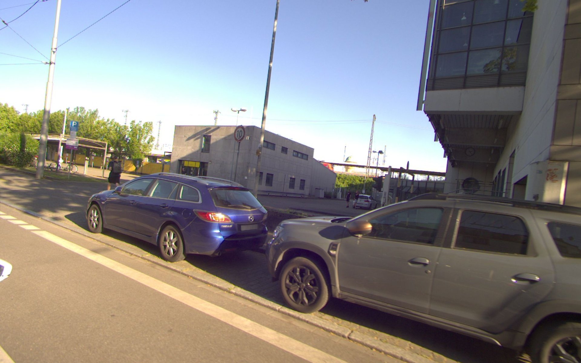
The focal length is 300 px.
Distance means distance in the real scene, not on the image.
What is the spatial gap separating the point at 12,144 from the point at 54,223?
20.1m

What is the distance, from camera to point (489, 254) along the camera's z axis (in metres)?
2.92

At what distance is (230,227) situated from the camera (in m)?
5.01

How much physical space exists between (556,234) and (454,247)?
2.78 feet

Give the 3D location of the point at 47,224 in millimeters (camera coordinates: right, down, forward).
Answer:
(-5858, 804, 7175)

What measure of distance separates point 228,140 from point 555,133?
2838 cm

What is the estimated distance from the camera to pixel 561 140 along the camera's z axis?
654cm

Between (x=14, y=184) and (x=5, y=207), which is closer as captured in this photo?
(x=5, y=207)

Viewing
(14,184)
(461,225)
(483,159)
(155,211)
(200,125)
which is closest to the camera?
(461,225)

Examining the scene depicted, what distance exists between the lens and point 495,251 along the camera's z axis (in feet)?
9.80

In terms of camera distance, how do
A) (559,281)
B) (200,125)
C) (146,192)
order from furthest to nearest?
(200,125) → (146,192) → (559,281)

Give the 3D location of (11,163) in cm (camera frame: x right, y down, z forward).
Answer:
(-2091, -186, 2224)

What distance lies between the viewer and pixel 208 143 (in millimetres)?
40590

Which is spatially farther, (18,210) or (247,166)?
(247,166)

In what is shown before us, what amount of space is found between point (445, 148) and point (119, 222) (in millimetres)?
23773

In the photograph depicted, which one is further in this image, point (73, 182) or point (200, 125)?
point (200, 125)

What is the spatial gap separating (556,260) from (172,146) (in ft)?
125

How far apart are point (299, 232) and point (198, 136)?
32.8m

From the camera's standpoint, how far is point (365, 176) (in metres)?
74.6

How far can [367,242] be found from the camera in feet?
11.3

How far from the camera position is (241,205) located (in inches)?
218

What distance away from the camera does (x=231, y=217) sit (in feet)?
16.4

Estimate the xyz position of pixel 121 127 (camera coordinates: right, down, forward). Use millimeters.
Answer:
(-26709, -9367, 46868)
